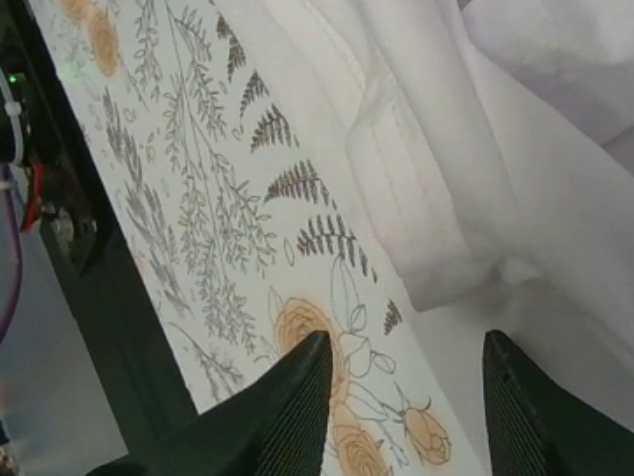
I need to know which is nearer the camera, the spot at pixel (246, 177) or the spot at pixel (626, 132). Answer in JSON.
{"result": "spot at pixel (626, 132)"}
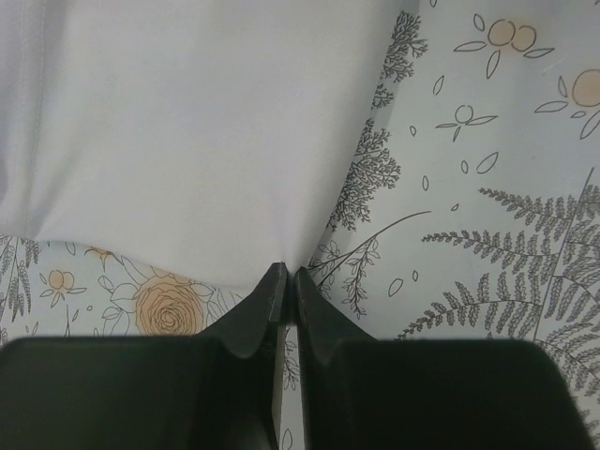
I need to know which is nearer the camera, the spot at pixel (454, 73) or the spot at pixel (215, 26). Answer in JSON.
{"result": "spot at pixel (454, 73)"}
